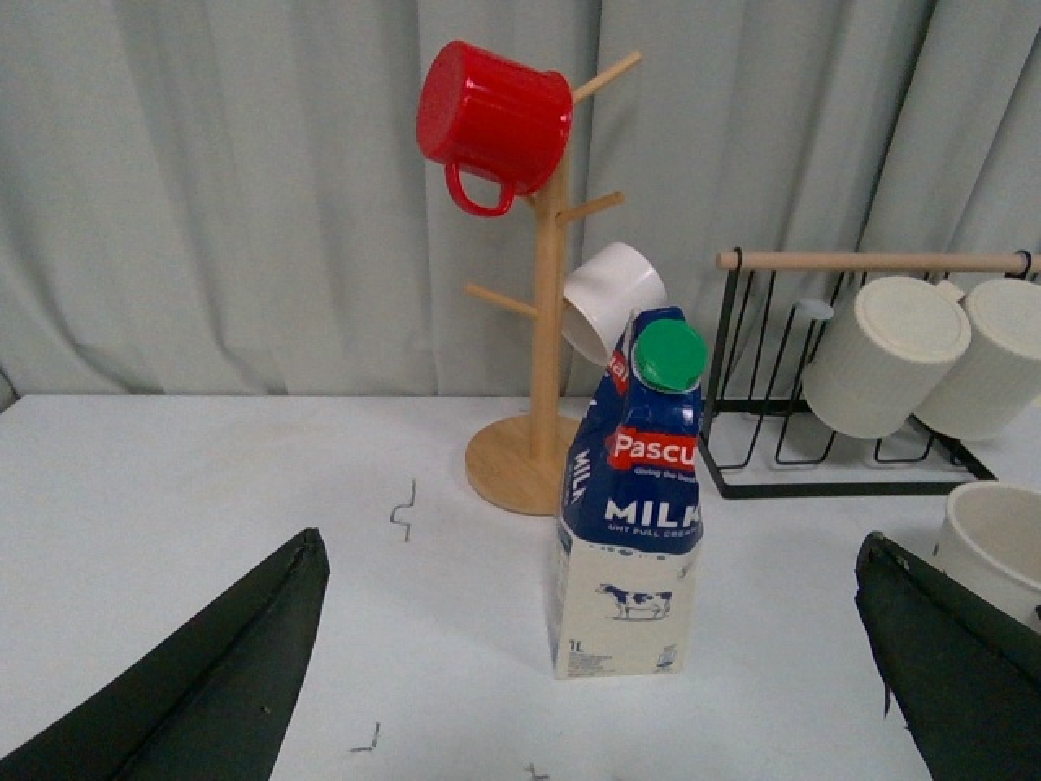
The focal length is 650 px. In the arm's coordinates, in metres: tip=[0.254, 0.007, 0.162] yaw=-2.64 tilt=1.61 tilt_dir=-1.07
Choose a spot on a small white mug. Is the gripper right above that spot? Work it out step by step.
Small white mug: pixel (890, 345)
Spot straight below the gripper: below the image
Offset right in the image: about 0.236 m
Offset up in the image: about 0.303 m
Image right, in the arm's axes = (cos(yaw), sin(yaw)) = (cos(-2.64), sin(-2.64)) = (-0.877, -0.481)
Image up, in the arm's axes = (-sin(yaw), cos(yaw)) = (0.481, -0.877)
Move = offset right * image right + offset up * image up = 0.236 * (-0.877, -0.481) + 0.303 * (0.481, -0.877) = (-0.061, -0.379) m
New position = tip + move = (0.254, 0.007) + (-0.061, -0.379) = (0.193, -0.372) m
Distance to move = sqrt((-0.061)^2 + (-0.379)^2) = 0.384 m
Lined up (within 0.02 m)? 0.384 >= 0.02, so no
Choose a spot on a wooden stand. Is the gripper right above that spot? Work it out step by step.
Wooden stand: pixel (514, 456)
Spot straight below the gripper: below the image
Offset right in the image: about -0.003 m
Offset up in the image: about 0.370 m
Image right, in the arm's axes = (cos(yaw), sin(yaw)) = (cos(-2.64), sin(-2.64)) = (-0.877, -0.481)
Image up, in the arm's axes = (-sin(yaw), cos(yaw)) = (0.481, -0.877)
Move = offset right * image right + offset up * image up = -0.003 * (-0.877, -0.481) + 0.370 * (0.481, -0.877) = (0.181, -0.323) m
New position = tip + move = (0.254, 0.007) + (0.181, -0.323) = (0.435, -0.316) m
Distance to move = sqrt(0.181^2 + (-0.323)^2) = 0.370 m
Lined up (within 0.02 m)? 0.370 >= 0.02, so no
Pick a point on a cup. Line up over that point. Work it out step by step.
Cup: pixel (493, 121)
Spot straight below the gripper: below the image
Offset right in the image: about -0.022 m
Offset up in the image: about 0.303 m
Image right, in the arm's axes = (cos(yaw), sin(yaw)) = (cos(-2.64), sin(-2.64)) = (-0.877, -0.481)
Image up, in the arm's axes = (-sin(yaw), cos(yaw)) = (0.481, -0.877)
Move = offset right * image right + offset up * image up = -0.022 * (-0.877, -0.481) + 0.303 * (0.481, -0.877) = (0.165, -0.255) m
New position = tip + move = (0.254, 0.007) + (0.165, -0.255) = (0.419, -0.248) m
Distance to move = sqrt(0.165^2 + (-0.255)^2) = 0.304 m
Lined up already (within 0.02 m)? 0.304 >= 0.02, so no
